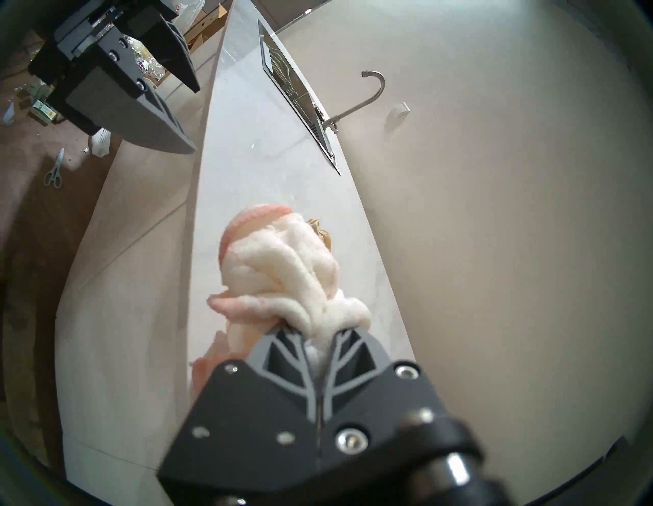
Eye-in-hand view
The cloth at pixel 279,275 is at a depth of 10.0 centimetres.
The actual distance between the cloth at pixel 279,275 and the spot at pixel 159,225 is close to 34.6 centimetres.
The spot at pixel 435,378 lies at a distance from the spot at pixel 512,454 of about 42.2 centimetres.
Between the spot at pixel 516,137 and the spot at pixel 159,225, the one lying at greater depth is the spot at pixel 516,137.
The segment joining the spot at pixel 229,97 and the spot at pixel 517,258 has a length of 109.4 centimetres.
